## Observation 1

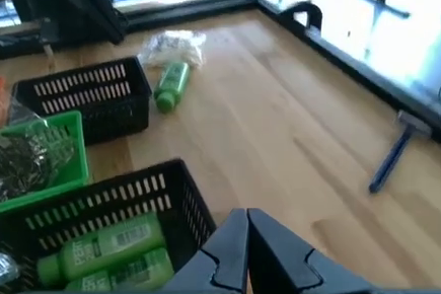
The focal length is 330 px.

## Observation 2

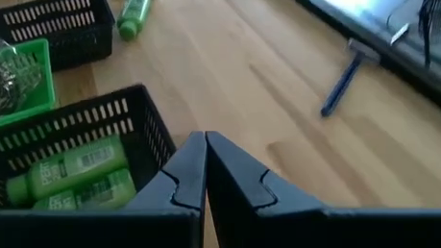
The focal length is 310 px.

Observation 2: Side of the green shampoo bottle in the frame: left.
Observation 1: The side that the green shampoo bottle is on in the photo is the left.
